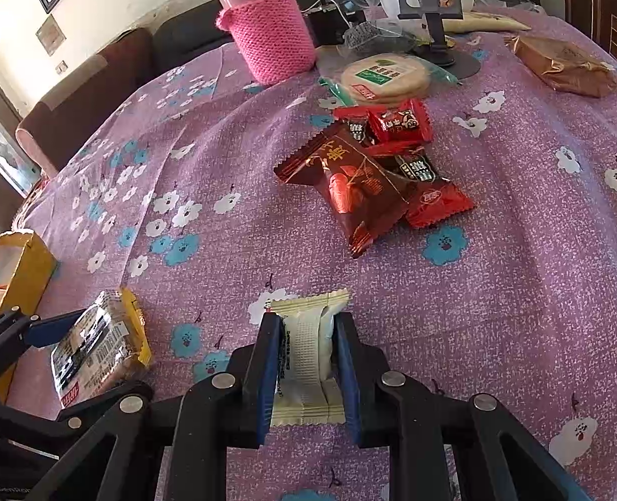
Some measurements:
From the spot at (106, 235), how far is the small cream snack packet @ (307, 349) (centimeters)? Write numbers in words.
=> Twenty-three centimetres.
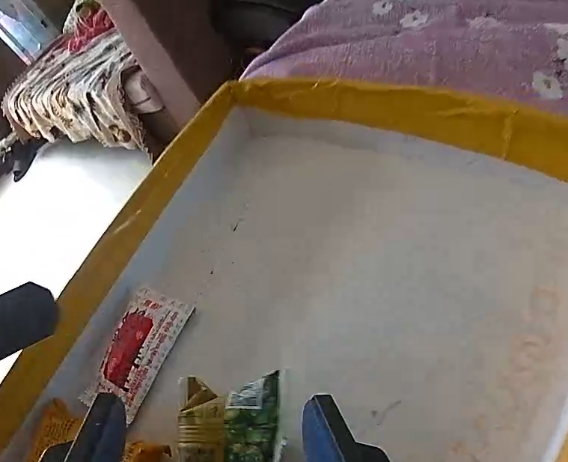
From the olive packet @ (201, 430), how far is the green packet @ (254, 436) (centimeters)? Write numbers in words.
=> Two centimetres.
